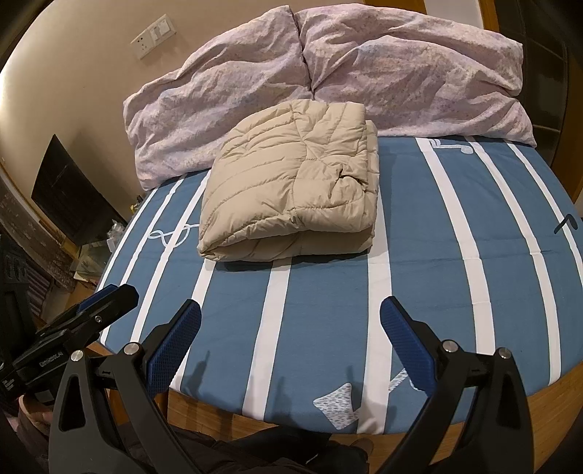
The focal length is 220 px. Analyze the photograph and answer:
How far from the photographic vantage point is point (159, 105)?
48.7 cm

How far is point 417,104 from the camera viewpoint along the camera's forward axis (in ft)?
1.135

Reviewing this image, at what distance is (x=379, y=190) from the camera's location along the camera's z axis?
319 mm

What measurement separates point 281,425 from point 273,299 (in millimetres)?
146

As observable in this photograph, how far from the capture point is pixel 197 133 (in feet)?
1.686

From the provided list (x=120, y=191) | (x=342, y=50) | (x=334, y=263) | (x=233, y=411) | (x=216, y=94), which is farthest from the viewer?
(x=120, y=191)

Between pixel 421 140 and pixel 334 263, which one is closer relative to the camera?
pixel 334 263

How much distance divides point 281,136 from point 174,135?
406 millimetres

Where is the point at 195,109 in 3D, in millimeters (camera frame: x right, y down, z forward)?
(-252, -336, 485)

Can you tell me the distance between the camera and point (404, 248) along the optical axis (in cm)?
23.9

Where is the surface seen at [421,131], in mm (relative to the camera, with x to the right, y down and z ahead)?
(273, -221, 374)

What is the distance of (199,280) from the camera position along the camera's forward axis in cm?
31.2

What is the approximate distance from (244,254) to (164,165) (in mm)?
488

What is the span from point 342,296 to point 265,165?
0.191 metres

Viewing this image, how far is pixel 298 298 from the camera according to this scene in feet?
0.812

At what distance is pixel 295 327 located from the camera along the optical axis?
0.738 feet

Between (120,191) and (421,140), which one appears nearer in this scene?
(421,140)

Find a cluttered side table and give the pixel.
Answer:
(91,255)
